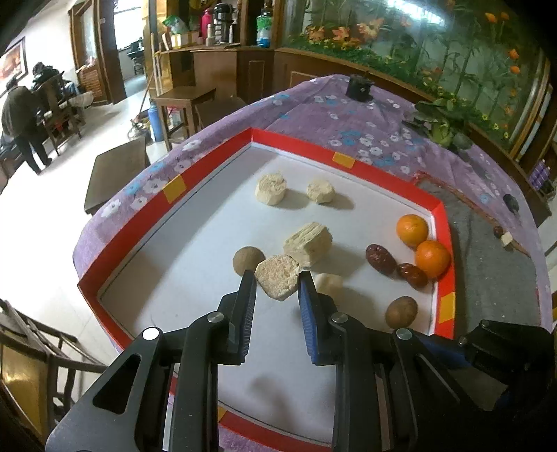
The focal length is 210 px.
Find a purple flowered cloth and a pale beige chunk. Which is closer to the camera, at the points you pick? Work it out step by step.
Purple flowered cloth: at (314, 112), depth ≈ 36.1 cm
Pale beige chunk: at (308, 245), depth ≈ 14.2 cm
Comparison: 14.2 < 36.1
Closer: pale beige chunk
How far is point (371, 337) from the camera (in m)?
0.071
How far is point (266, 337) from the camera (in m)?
0.126
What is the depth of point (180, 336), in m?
0.070
